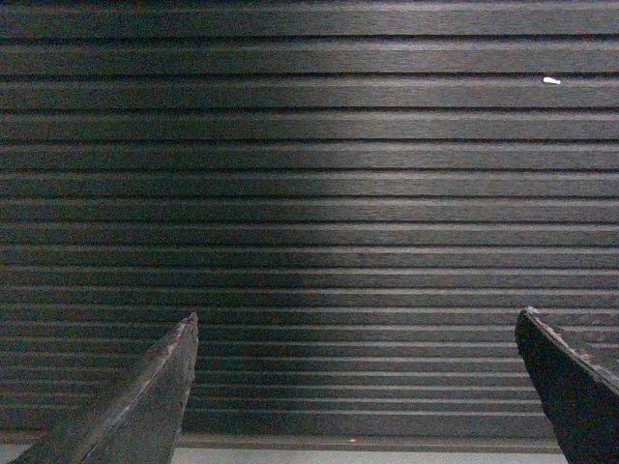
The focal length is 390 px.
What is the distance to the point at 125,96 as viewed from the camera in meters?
0.272

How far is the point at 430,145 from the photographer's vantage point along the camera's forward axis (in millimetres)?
287

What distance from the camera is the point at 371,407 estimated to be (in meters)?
0.429

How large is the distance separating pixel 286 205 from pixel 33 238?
0.742 feet

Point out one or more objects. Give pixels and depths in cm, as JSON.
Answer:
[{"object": "small white fleck", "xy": [550, 80], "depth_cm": 26.4}]

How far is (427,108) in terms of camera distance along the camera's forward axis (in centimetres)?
27.5

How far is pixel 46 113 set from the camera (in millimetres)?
281

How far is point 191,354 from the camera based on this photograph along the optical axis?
9.4cm

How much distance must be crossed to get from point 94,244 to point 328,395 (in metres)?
0.280

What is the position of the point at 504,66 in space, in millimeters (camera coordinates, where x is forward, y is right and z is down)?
(258, 125, -117)

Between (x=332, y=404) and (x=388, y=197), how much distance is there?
250 mm

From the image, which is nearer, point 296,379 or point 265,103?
point 265,103

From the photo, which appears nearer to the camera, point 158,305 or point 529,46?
point 529,46

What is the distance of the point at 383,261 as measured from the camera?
1.119 ft

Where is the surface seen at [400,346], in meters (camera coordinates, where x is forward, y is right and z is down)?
(0.390, 0.084, 0.107)

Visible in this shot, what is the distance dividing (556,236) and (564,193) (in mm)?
39

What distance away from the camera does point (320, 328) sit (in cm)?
37.9
